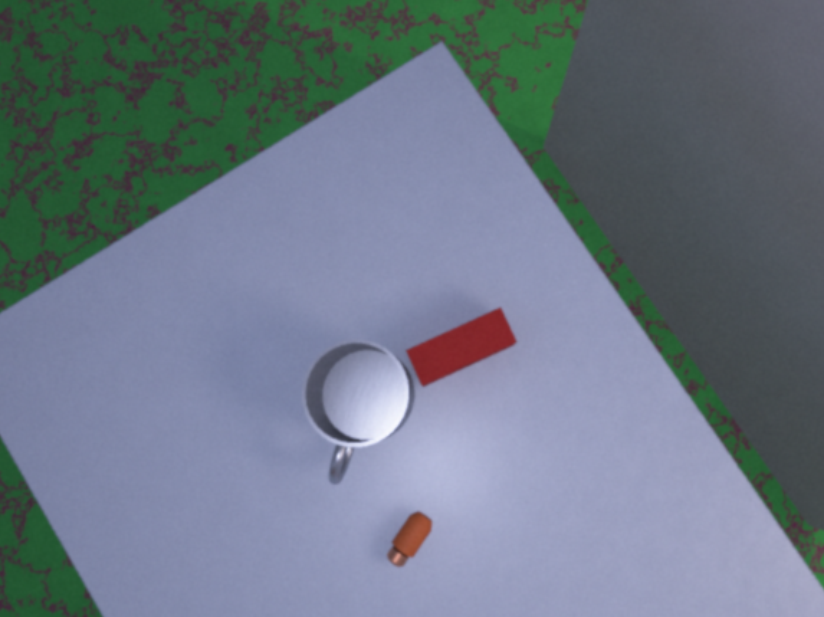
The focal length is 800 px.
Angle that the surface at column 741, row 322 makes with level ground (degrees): 90
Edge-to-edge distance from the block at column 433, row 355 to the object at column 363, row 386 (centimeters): 0.7
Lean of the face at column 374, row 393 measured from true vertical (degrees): 90
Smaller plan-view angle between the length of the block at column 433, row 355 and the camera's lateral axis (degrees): 24
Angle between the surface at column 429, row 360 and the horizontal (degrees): 0
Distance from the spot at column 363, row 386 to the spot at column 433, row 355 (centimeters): 8.4
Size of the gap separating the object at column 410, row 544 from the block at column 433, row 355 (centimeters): 11.3
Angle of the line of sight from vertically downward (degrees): 8
